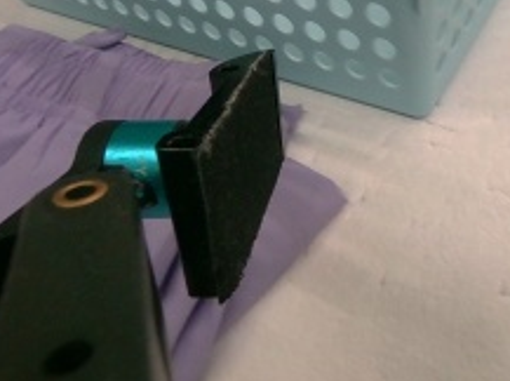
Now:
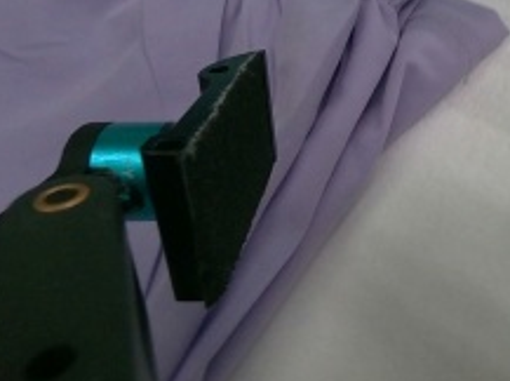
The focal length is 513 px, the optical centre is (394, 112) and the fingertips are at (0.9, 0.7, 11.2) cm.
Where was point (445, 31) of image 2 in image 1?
[281, 211]
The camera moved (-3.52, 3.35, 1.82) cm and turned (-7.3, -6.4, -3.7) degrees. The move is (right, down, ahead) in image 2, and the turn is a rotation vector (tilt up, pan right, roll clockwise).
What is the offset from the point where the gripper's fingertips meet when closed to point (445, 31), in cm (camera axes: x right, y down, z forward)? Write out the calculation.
Match in image 1: (281, 211)
Lens distortion: small
Without the rotation = (281, 211) rotated by (7.3, 6.4, 3.7) degrees = (337, 138)
Parallax in x = 337 - 445 = -108 px
Pixels from centre = 337 - 394 = -57 px
Depth = (focal length × move right - pixels from centre × move ahead) / parallax = (513 × (-3.52) - (-57) × 1.82) / (-108) = (-1805.76 - (-103.74)) / (-108) = -1702.02 / (-108) = 15.8 cm
Right of the camera = (x - centre x) × depth / focal length = (445 - 394) × 15.8 / 513 = 1.6 cm
Down from the camera = (y - centre y) × depth / focal length = (31 - 112) × 15.8 / 513 = -2.5 cm
From the fingertips = (right, down, depth) - fingertips = (1.6, -2.5, 15.8) - (0.9, 0.7, 11.2) = (0.7, -3.2, 4.6) cm
Between the fingers? no
